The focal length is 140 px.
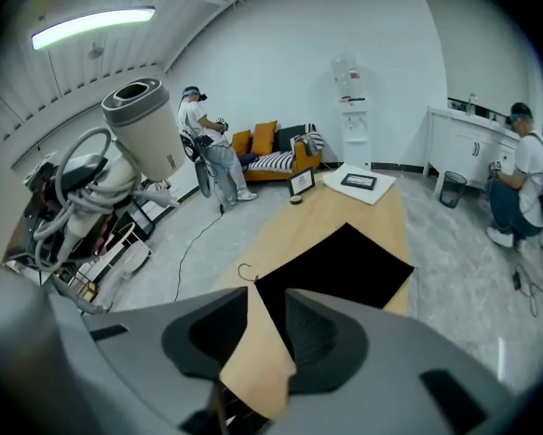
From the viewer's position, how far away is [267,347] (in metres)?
0.227

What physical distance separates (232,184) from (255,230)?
2.487 feet

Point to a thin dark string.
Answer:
[238, 270]

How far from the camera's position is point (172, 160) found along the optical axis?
14.8 cm

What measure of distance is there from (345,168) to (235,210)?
131.2 centimetres

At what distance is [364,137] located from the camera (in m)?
1.151

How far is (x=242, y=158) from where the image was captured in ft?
5.730

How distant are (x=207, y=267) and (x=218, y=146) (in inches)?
47.88

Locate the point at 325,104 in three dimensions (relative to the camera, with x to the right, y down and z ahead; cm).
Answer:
(63.2, -131.1, 133.6)

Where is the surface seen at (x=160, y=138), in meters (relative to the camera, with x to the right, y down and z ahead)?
(-0.116, -0.085, 0.114)

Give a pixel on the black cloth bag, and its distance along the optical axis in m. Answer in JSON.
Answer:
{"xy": [339, 265], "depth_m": 0.331}

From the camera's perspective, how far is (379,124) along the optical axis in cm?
118.0

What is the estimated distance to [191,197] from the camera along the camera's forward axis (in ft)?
8.805

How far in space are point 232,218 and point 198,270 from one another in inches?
26.71

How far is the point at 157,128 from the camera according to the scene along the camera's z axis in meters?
0.103

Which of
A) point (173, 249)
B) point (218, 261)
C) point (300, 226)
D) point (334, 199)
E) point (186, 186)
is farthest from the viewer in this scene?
point (186, 186)

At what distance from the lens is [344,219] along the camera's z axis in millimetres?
454

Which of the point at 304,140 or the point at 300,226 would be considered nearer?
the point at 300,226

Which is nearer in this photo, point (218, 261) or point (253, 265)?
point (253, 265)
